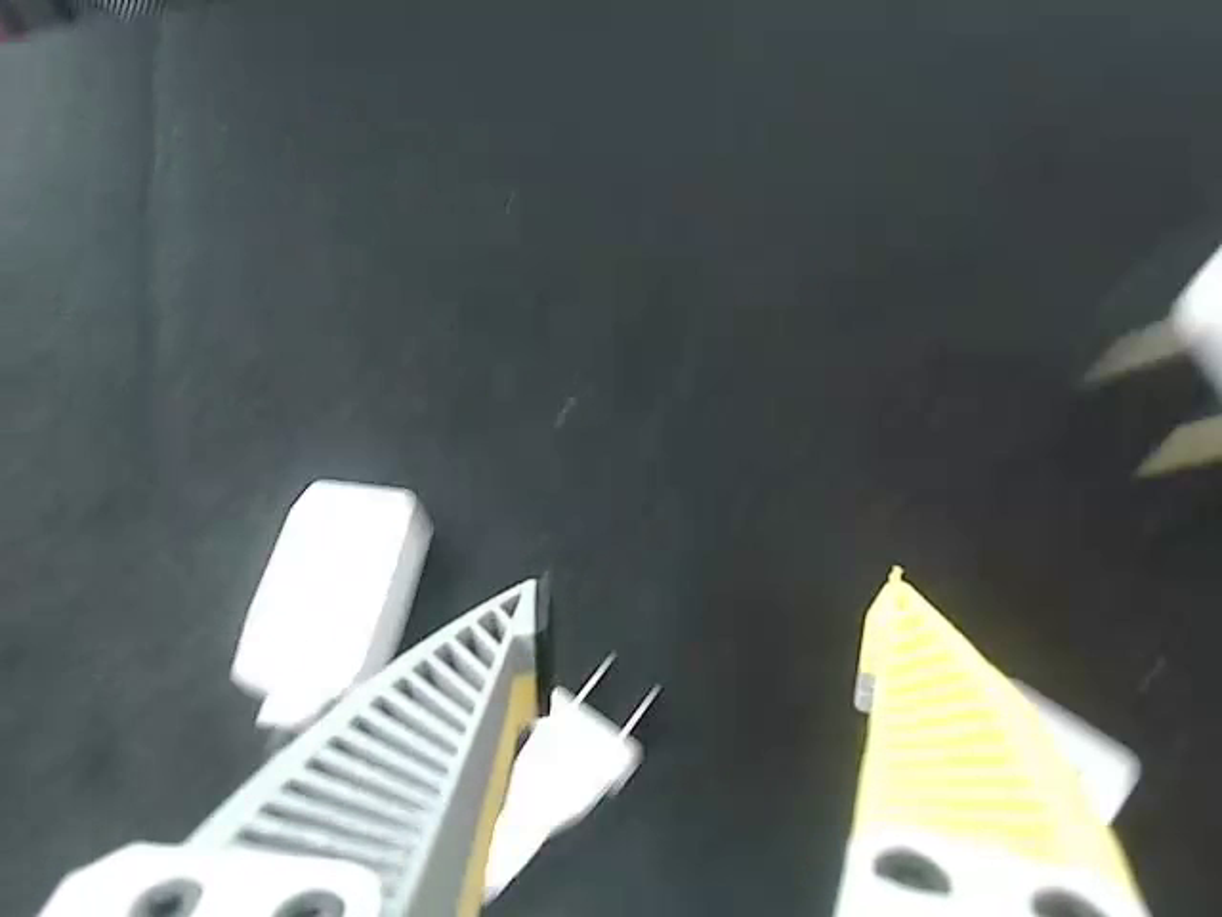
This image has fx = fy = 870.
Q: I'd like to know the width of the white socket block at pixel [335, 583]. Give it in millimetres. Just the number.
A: 36
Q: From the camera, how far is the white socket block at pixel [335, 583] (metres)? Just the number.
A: 0.206
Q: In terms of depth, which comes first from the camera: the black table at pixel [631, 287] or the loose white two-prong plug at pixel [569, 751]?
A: loose white two-prong plug
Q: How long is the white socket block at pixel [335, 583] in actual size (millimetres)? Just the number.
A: 60
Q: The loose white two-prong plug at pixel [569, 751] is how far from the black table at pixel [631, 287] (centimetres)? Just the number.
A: 14.2
